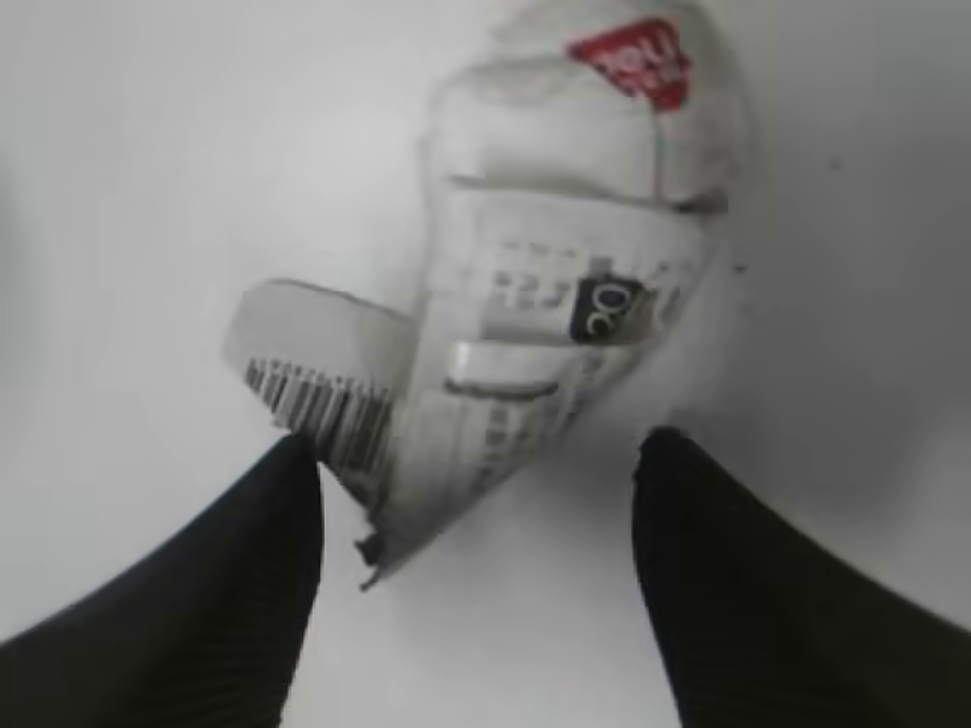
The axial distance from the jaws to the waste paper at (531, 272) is 12 mm.
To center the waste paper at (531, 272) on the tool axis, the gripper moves 8 mm to the right and 34 mm up.
